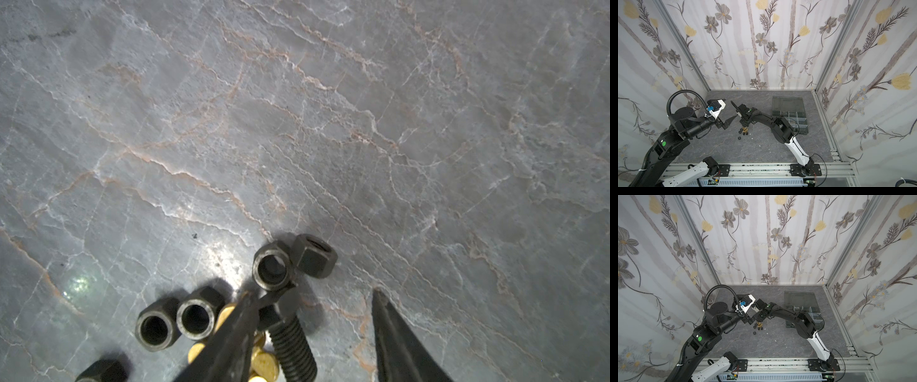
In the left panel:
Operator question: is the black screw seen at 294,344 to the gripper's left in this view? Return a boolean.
true
